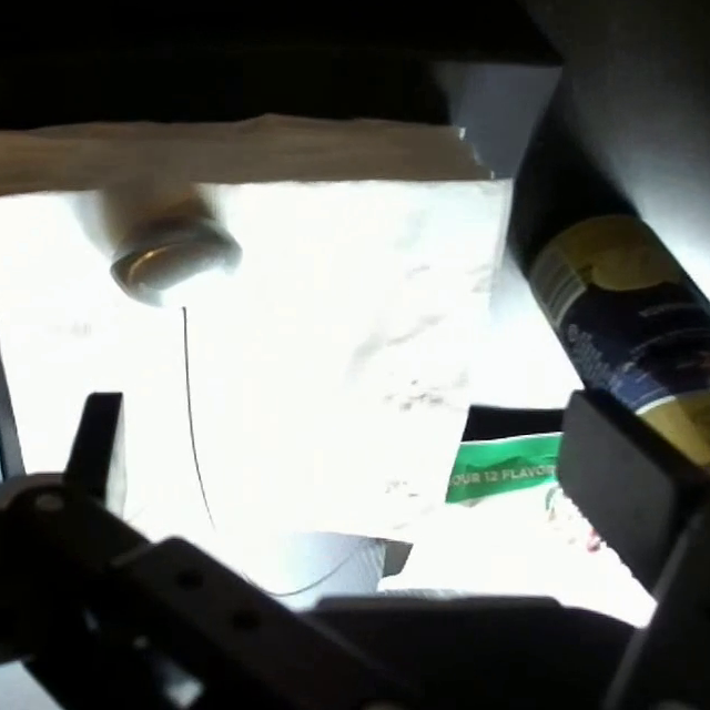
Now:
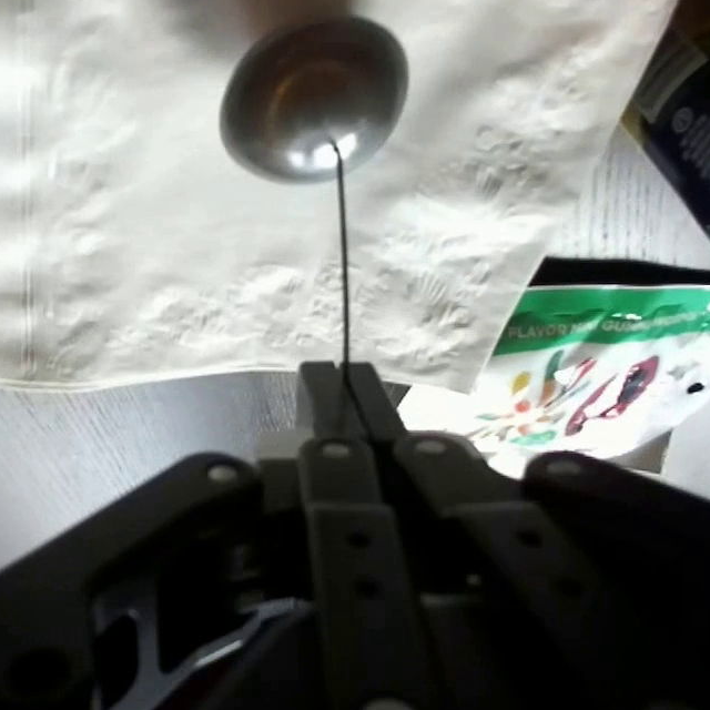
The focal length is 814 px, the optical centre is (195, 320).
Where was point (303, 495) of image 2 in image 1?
on the gripper
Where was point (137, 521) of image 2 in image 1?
on the gripper
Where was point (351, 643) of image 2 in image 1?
on the gripper
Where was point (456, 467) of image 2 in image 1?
on the gripper
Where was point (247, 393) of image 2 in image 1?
hidden
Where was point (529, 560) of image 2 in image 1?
on the gripper
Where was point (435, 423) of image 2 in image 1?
[454, 550]
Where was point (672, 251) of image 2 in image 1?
hidden
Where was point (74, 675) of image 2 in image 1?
on the gripper
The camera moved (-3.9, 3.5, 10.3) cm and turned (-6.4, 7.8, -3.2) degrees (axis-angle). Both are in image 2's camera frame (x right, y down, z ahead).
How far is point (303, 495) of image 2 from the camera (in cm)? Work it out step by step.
Match in image 1: it moves with the camera, so can't triangulate
Depth ≈ 11.7 cm
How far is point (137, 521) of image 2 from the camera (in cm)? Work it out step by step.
Match in image 1: it moves with the camera, so can't triangulate
Depth ≈ 10.9 cm
